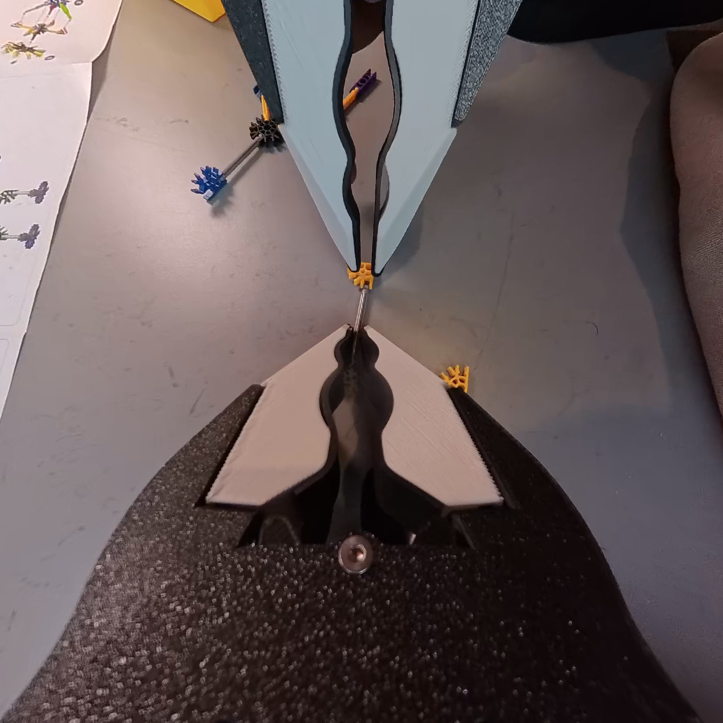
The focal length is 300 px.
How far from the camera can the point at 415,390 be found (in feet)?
0.314

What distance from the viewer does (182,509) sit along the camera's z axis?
6.2cm

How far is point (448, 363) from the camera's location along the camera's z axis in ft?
0.494

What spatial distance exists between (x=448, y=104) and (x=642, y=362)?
14.5 cm

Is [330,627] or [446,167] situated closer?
[330,627]

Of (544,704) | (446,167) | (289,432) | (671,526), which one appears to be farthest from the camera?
(446,167)

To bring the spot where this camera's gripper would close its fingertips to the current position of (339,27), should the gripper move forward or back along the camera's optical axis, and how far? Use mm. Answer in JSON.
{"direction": "back", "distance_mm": 60}

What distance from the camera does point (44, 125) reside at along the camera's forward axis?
19.6cm

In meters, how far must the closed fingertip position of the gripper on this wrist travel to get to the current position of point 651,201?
0.180

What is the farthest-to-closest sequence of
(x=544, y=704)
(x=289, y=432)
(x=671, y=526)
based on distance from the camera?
(x=671, y=526)
(x=289, y=432)
(x=544, y=704)

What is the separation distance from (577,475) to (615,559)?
0.034m

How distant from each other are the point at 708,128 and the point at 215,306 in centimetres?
26.1

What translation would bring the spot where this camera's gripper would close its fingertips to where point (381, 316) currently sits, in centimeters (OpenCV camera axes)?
(1.0, -0.9, 0.5)

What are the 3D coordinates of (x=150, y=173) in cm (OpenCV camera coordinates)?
(-12.9, -11.5, 18.5)

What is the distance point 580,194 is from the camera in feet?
0.568

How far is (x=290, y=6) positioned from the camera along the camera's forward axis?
91mm

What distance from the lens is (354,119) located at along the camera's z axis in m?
0.192

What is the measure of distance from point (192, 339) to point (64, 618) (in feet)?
0.418

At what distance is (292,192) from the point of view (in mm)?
179

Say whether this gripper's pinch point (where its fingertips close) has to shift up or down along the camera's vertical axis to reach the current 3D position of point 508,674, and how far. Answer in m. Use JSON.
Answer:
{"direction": "down", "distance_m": 0.056}

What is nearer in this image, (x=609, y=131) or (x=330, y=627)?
(x=330, y=627)

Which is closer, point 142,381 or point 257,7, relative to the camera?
point 257,7

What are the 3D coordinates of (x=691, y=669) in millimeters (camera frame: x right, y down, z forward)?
(126, 118, 116)

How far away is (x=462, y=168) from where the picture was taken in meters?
0.180

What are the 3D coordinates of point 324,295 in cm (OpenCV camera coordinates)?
(-2.0, -3.5, 16.2)

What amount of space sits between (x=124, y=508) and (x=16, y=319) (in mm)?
120

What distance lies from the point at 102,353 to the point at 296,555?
16.5 cm
